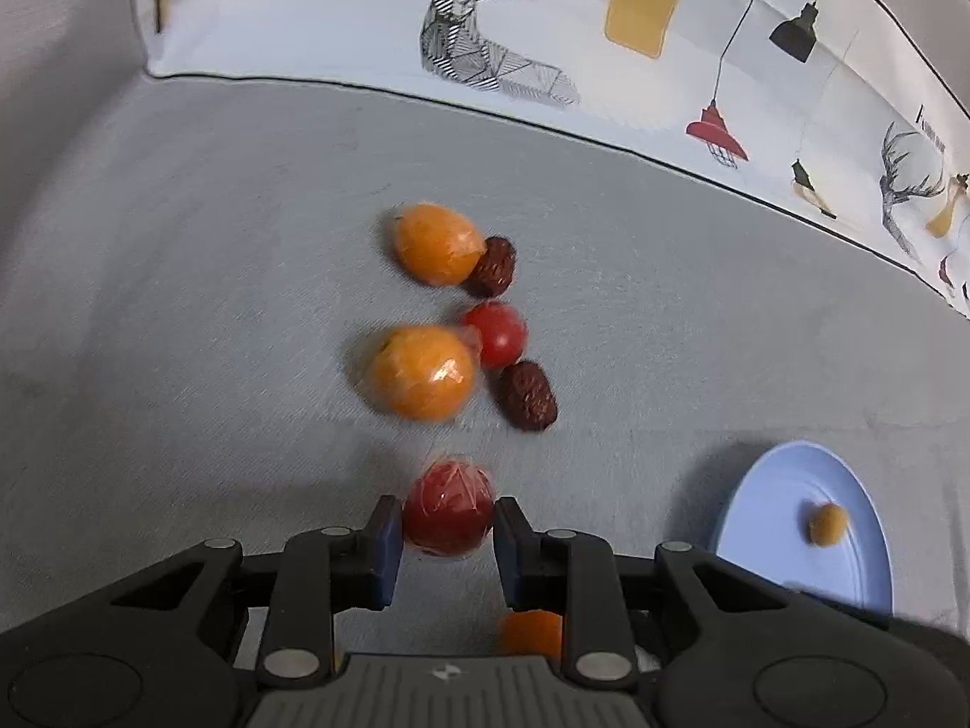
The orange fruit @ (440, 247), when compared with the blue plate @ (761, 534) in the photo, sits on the left.
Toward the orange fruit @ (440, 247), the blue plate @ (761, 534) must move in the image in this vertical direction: up.
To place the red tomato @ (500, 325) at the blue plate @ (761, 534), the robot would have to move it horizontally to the right in the image.
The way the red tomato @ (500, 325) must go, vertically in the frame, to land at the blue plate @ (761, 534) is down.
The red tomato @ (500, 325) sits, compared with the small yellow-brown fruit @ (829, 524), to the left in the photo.
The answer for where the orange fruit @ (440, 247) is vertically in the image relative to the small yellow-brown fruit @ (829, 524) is up.
